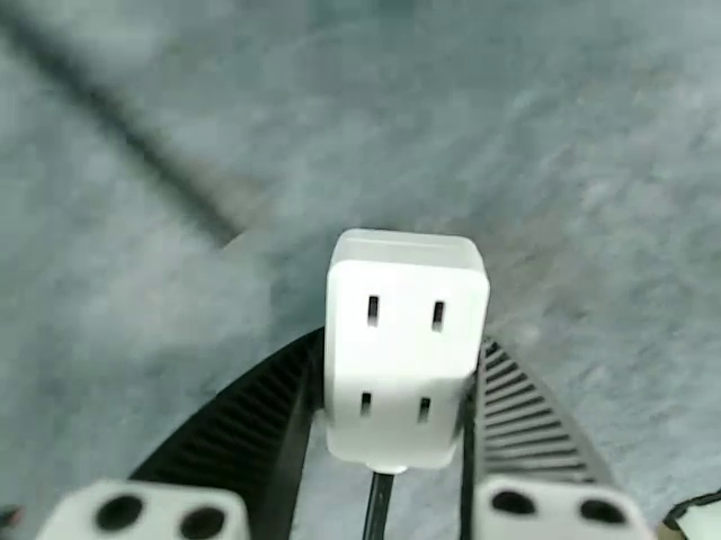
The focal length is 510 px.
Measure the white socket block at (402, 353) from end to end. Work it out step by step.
Real span: about 5.6 cm
Opposite edges: (393, 473), (412, 234)
Span in the image = sqrt((412 - 393)^2 + (473 - 234)^2) = 240 px
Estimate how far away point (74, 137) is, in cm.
9.4
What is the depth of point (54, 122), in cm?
9.2
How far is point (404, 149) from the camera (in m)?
0.103
